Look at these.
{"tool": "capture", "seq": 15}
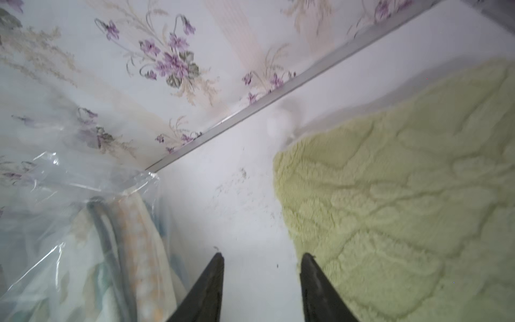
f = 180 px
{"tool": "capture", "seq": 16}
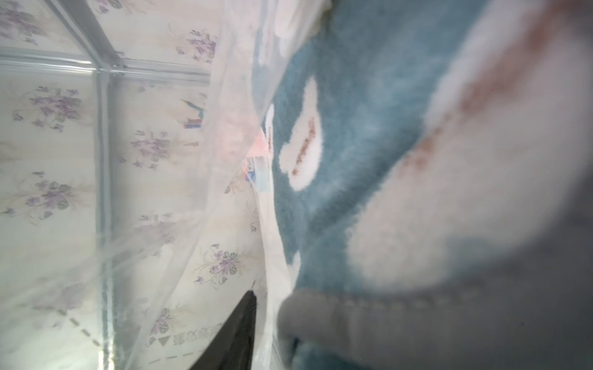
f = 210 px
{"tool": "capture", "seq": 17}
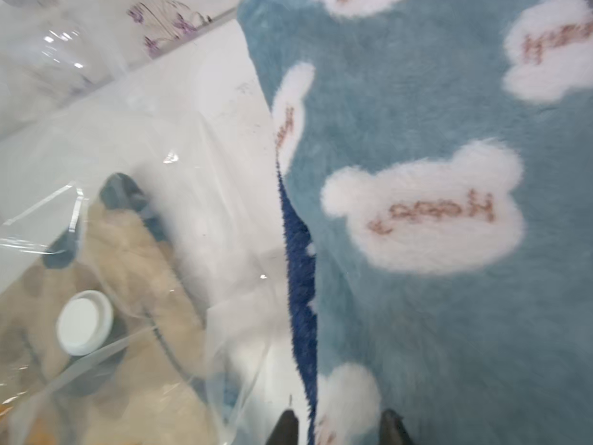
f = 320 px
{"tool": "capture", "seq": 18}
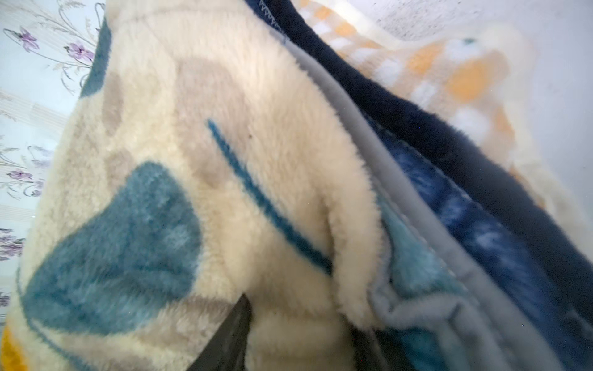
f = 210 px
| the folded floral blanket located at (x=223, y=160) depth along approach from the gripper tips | 0.017 metres |
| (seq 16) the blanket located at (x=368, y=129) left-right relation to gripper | right |
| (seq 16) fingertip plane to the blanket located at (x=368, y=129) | 0.007 metres |
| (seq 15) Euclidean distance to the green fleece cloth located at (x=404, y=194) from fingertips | 0.150 metres |
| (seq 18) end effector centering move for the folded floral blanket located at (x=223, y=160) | left by 0.031 metres; up by 0.058 metres |
